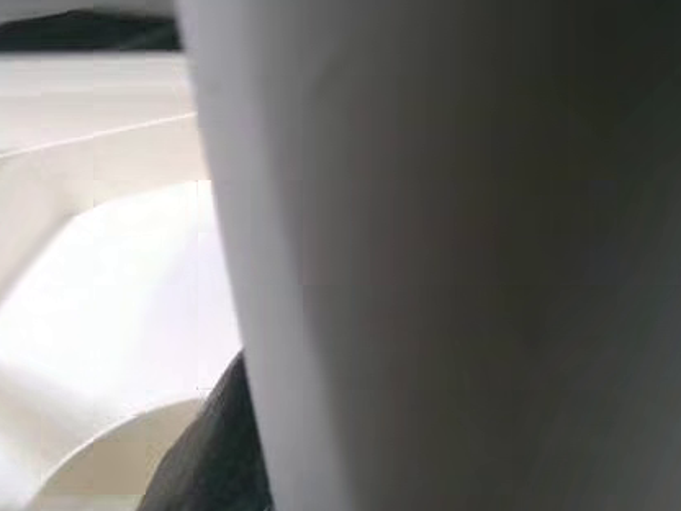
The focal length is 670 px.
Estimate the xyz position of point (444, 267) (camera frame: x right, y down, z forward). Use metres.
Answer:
(0.008, 0.001, 0.051)

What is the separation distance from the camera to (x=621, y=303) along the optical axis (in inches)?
1.94

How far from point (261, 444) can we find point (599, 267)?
0.036 metres

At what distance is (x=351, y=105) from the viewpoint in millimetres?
48

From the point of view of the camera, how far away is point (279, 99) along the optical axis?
5.1 centimetres

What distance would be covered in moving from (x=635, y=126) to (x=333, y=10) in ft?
0.073

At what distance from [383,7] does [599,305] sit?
0.089 feet

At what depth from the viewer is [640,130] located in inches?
1.72

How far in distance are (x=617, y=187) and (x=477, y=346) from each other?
0.017 meters

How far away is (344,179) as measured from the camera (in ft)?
0.166

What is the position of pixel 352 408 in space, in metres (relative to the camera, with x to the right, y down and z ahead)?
(0.001, 0.013, 0.058)

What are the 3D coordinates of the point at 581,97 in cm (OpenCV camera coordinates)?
(1.6, -1.1, 4.3)

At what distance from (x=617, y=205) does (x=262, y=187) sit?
0.028 meters

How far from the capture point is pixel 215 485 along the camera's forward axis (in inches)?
2.46

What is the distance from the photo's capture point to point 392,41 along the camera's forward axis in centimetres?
4.5

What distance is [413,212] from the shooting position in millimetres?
49

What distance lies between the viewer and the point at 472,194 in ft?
0.156
